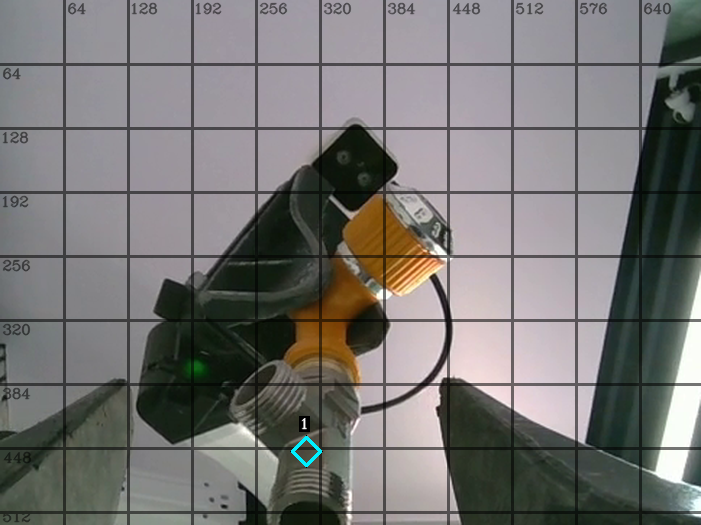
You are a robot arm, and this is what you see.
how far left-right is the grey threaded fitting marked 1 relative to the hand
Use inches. 0.2 inches to the right
